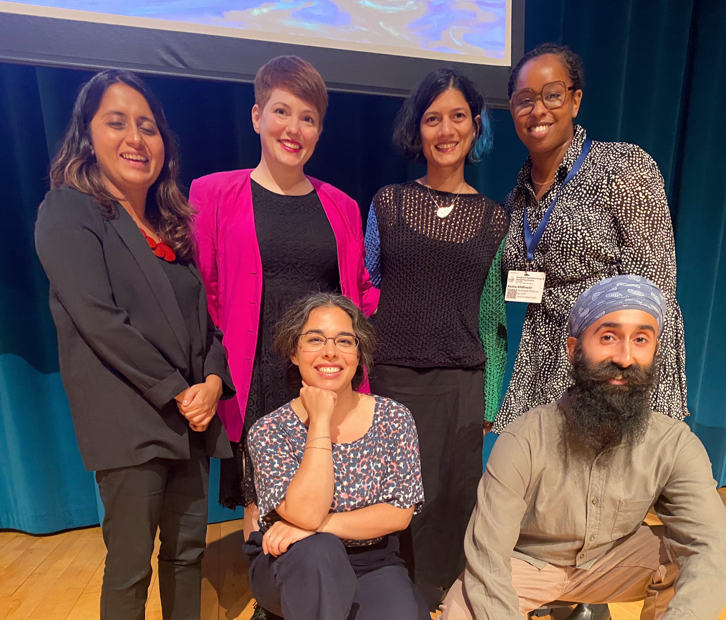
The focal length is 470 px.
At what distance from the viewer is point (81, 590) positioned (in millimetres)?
1955

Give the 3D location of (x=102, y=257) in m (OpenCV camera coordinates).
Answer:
(-0.64, -0.13, 1.17)

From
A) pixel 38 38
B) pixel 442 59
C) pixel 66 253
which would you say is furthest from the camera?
pixel 442 59

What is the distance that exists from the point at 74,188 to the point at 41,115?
114cm

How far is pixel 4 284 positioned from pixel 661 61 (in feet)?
11.3

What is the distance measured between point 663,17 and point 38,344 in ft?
11.6

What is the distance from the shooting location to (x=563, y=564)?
4.34ft

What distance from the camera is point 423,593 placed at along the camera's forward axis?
1746 mm

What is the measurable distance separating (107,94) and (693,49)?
3.00 meters

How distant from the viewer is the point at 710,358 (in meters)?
2.96

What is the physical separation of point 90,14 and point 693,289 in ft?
10.7

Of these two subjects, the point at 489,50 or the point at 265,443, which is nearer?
the point at 265,443

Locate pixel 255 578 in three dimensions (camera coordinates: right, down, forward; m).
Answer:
(-0.28, 0.69, 1.22)

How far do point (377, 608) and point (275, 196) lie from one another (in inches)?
47.7

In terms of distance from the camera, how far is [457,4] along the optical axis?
83.7 inches

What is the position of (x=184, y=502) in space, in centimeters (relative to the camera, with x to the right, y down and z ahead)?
(-51, 55, 136)

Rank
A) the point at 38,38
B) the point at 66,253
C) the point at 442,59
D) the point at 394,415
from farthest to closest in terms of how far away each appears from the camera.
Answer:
the point at 442,59 → the point at 38,38 → the point at 394,415 → the point at 66,253

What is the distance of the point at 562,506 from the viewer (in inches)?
49.9

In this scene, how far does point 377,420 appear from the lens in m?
1.33

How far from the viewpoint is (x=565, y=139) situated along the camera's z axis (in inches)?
64.1

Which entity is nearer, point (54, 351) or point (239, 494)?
point (239, 494)

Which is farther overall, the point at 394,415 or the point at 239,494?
the point at 239,494

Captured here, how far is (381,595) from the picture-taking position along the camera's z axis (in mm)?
1201
